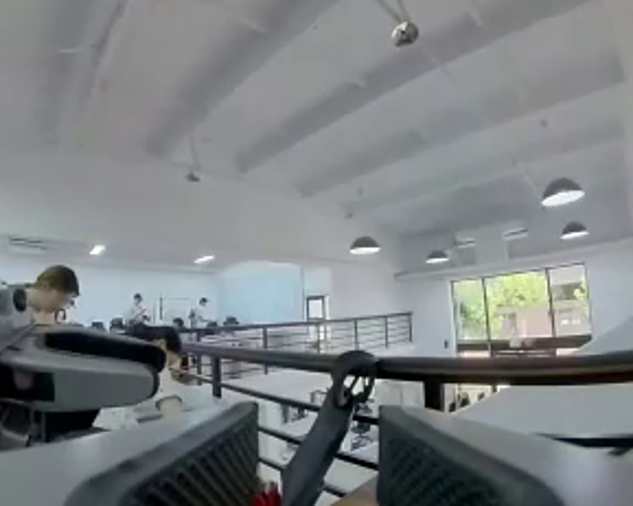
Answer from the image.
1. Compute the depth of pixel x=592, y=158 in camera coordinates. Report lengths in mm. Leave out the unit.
4520
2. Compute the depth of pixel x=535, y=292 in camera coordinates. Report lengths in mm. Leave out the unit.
5471
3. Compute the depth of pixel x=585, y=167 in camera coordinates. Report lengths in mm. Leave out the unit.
4703
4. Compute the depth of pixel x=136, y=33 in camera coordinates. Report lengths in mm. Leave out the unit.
2388
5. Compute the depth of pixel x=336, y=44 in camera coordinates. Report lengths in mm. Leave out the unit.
2899
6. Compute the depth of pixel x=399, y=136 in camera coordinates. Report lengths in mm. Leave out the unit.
4691
